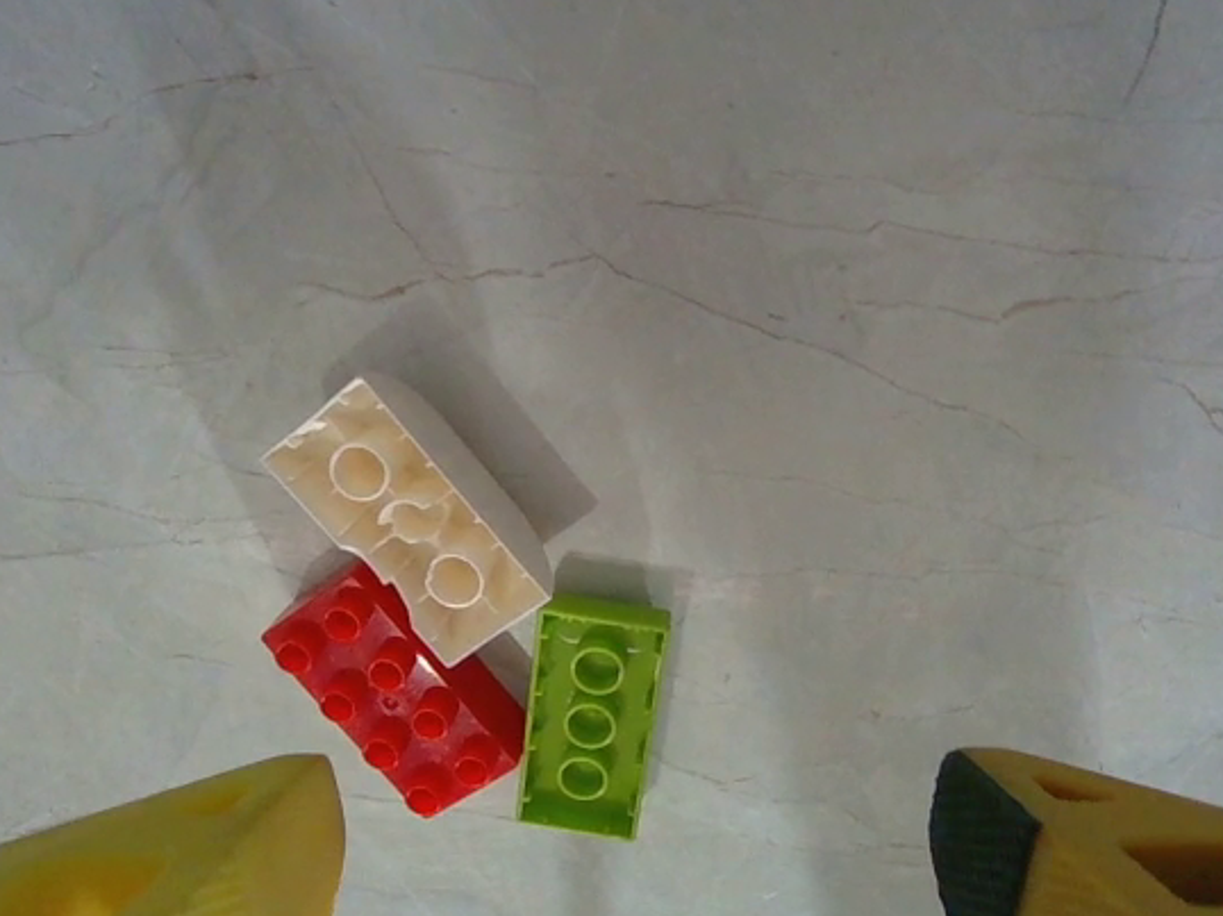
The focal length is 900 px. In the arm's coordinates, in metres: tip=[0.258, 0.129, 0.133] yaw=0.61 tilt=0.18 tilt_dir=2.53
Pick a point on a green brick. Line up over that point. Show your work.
Green brick: pixel (601, 648)
Where the gripper would land: (667, 465)
Error right in the picture ≈ -0.016 m
Error up in the picture ≈ -0.042 m
Picture right, in the arm's axes = (cos(yaw), sin(yaw)) = (cos(0.61), sin(0.61)) = (0.820, 0.573)
Picture up, in the arm's axes = (-sin(yaw), cos(yaw)) = (-0.573, 0.820)
Move = error right × picture right + error up × picture up = -0.016 × (0.820, 0.573) + (-0.042) × (-0.573, 0.820) = (0.011, -0.044) m
New position = tip + move = (0.258, 0.129) + (0.011, -0.044) = (0.269, 0.085) m
Distance to move = √(0.011² + (-0.044)²) = 0.045 m
Lined up before moving (within 0.02 m)? 0.045 ≥ 0.02, so no
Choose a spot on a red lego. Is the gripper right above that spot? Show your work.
Red lego: pixel (439, 728)
Where the gripper would land: (667, 465)
Error right in the picture ≈ -0.055 m
Error up in the picture ≈ -0.061 m
Picture right, in the arm's axes = (cos(yaw), sin(yaw)) = (cos(0.61), sin(0.61)) = (0.820, 0.573)
Picture up, in the arm's axes = (-sin(yaw), cos(yaw)) = (-0.573, 0.820)
Move = error right × picture right + error up × picture up = -0.055 × (0.820, 0.573) + (-0.061) × (-0.573, 0.820) = (-0.010, -0.082) m
New position = tip + move = (0.258, 0.129) + (-0.010, -0.082) = (0.248, 0.047) m
Distance to move = √((-0.010)² + (-0.082)²) = 0.083 m
Lined up (within 0.02 m)? 0.083 ≥ 0.02, so no
